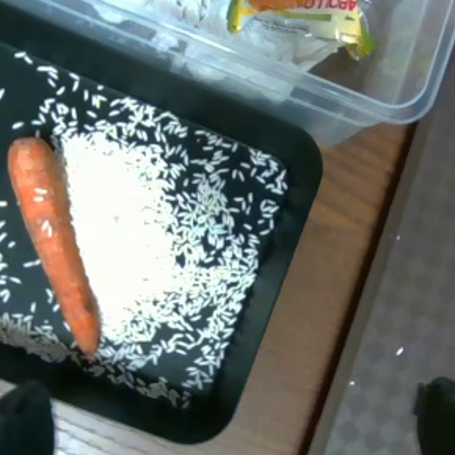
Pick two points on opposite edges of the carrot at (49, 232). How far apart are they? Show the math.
Physical size ≈ 12.0 cm
Edges: (27, 138), (77, 344)
Size in pixels = √((77 - 27)² + (344 - 138)²) = 212 px
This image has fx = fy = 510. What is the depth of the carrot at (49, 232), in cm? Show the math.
Depth = focal length · physical size / size in pixels = 510 · 12.0 / 212 = 28.9 cm
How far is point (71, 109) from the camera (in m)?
0.317
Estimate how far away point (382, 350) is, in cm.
32.7
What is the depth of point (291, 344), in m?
0.322
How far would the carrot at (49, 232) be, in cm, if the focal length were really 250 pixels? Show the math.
Depth = focal length · physical size / size in pixels = 250 · 12.0 / 212 = 14.2 cm
